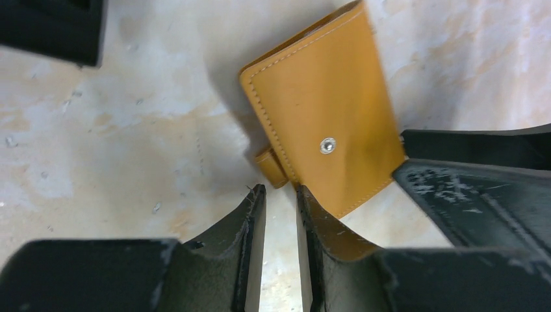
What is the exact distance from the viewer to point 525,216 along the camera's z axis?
113 mm

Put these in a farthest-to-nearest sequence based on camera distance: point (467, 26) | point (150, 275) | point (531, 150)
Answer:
point (467, 26), point (531, 150), point (150, 275)

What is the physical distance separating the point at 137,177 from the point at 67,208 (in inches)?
1.15

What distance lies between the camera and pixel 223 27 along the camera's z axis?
12.9 centimetres

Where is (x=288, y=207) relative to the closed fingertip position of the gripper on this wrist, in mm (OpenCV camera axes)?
(5, 11, 17)

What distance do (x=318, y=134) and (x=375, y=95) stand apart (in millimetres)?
38

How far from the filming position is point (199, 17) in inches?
4.86

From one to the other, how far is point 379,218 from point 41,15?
20.6 centimetres

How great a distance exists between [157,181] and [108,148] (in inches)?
0.98

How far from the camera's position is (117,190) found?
4.86 inches

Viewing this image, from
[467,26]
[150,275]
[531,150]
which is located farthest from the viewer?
[467,26]

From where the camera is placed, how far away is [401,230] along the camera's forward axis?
0.723ft

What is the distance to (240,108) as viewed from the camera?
0.141 meters

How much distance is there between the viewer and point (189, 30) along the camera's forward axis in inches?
4.83

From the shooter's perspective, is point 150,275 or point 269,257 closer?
point 150,275

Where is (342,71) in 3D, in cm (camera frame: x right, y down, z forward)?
(3.0, -4.0, 13.2)

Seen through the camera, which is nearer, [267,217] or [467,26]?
[267,217]

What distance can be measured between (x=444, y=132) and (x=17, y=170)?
21.8 cm

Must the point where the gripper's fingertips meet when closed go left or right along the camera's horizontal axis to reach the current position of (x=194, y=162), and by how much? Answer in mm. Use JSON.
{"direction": "left", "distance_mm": 42}

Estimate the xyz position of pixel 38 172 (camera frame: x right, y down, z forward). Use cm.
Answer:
(-9.6, 0.7, 10.9)

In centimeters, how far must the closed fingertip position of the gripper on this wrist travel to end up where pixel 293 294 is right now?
8.0

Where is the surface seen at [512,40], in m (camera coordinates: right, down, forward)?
(0.195, -0.097, 0.233)

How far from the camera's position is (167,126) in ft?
0.418

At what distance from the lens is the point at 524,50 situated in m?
0.243

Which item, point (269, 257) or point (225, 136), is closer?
point (225, 136)

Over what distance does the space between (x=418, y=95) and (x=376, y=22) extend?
0.204 feet

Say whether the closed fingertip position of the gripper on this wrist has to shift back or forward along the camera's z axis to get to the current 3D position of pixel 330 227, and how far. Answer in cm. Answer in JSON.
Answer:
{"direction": "back", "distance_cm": 5.6}
